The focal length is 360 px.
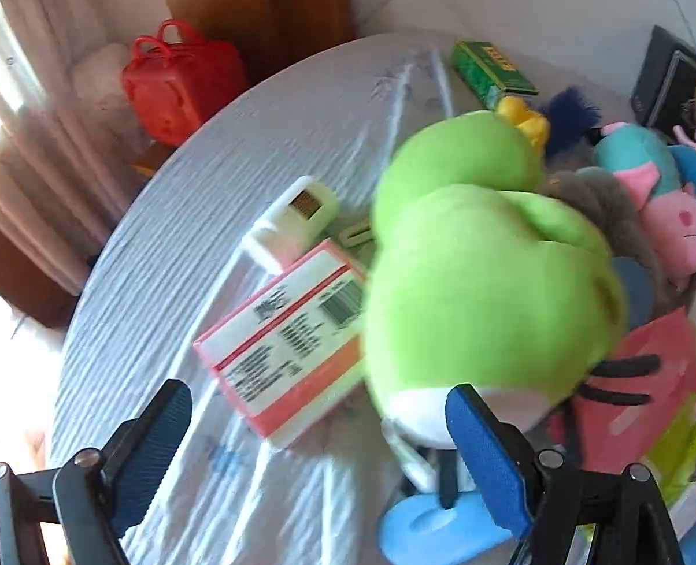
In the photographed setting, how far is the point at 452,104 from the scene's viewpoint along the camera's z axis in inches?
15.09

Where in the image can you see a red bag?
(180, 77)

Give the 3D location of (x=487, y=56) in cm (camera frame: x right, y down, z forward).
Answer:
(18.8, -29.0, 36.8)

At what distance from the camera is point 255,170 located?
33.2 centimetres

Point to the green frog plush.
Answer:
(484, 279)

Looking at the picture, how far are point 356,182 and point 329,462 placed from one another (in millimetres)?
231

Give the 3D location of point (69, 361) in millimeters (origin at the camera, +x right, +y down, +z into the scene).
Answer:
(-235, 68, 230)

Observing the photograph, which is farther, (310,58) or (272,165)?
(310,58)

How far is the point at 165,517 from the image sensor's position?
0.568 ft

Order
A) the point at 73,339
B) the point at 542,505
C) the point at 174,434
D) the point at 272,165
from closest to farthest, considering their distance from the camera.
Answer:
the point at 542,505 < the point at 174,434 < the point at 73,339 < the point at 272,165

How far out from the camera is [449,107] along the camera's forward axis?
1.245 feet

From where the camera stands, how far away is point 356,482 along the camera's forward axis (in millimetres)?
184

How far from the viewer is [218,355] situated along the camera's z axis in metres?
0.19

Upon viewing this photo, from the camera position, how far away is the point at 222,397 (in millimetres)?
219

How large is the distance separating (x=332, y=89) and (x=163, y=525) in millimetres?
488

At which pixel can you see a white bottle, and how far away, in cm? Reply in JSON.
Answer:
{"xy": [293, 222], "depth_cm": 26.1}

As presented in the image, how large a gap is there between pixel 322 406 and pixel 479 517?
109 millimetres

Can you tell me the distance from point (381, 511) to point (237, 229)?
242mm

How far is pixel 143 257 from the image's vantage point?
11.14 inches

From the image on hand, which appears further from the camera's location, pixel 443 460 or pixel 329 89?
pixel 329 89

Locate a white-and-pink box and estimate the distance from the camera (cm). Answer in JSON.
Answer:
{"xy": [287, 343], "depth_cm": 19.1}

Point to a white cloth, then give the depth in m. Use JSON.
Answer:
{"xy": [212, 505], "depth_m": 0.180}
